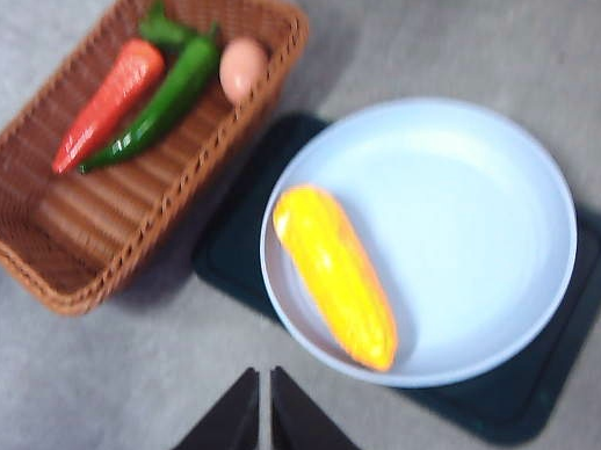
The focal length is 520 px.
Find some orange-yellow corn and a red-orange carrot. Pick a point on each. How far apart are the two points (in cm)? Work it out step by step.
Orange-yellow corn: pixel (334, 274), depth ≈ 33.7 cm
Red-orange carrot: pixel (108, 102), depth ≈ 45.4 cm
Difference across the image ≈ 23.1 cm
Depth difference = 45.4 - 33.7 = 11.7 cm
Total distance = sqrt(difference across the image^2 + depth difference^2) = sqrt(23.1^2 + 11.7^2) = 25.9 cm
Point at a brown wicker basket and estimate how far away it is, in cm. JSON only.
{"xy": [34, 218], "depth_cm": 47.7}
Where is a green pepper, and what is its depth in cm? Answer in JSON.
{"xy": [154, 109], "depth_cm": 43.5}
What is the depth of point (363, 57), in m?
0.45
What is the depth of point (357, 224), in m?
0.39
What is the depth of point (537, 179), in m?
0.34
